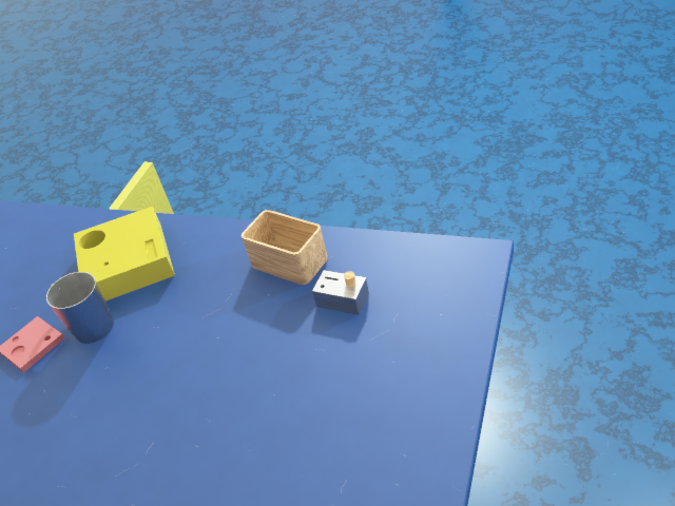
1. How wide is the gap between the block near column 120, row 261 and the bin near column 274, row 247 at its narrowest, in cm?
14cm.
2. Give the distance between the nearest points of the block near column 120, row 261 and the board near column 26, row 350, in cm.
7cm.
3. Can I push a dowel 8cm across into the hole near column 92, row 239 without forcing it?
No.
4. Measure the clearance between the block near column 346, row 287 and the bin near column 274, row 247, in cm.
3cm.
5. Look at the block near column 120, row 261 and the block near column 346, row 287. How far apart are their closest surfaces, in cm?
29cm.
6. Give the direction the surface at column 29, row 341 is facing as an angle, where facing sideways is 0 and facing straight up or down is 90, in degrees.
89 deg.
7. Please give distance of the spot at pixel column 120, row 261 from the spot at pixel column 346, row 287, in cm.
43cm.
